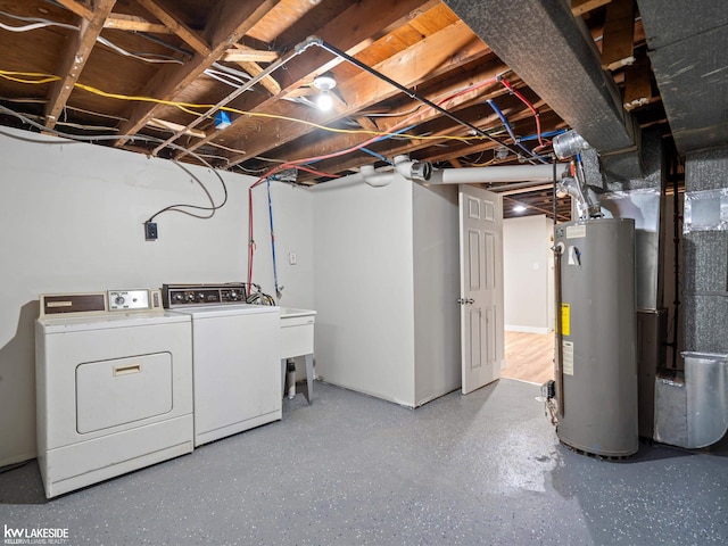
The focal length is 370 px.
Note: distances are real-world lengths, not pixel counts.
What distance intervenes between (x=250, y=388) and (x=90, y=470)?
98cm

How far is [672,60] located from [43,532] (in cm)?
328

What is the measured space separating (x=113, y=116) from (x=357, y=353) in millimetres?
2654

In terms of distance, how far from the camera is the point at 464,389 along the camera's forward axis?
11.1 ft

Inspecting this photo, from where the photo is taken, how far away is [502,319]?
3967mm

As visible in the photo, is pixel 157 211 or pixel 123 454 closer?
pixel 123 454

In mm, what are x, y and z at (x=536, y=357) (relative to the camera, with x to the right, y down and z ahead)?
(2221, 1092, 4730)

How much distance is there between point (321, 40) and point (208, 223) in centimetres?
214

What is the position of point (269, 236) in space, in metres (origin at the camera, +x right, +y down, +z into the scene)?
(-0.93, -0.36, 3.58)

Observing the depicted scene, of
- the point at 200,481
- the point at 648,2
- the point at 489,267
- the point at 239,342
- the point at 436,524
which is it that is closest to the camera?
the point at 648,2

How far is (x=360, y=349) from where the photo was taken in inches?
139

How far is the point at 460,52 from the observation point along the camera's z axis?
5.26ft

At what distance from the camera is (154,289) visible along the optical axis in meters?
2.75

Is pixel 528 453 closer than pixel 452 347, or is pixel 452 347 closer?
pixel 528 453

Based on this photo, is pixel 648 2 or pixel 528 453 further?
pixel 528 453

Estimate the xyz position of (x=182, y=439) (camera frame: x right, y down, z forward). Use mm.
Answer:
(-1153, 1059, 2332)

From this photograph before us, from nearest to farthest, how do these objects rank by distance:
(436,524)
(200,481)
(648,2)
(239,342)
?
(648,2) < (436,524) < (200,481) < (239,342)

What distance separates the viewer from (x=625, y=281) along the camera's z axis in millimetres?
2232

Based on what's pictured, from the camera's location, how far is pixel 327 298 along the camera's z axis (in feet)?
12.6

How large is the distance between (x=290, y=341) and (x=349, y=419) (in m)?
0.78

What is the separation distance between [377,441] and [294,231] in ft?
7.21

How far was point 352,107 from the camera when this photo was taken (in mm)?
2064

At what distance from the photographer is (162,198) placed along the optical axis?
114 inches
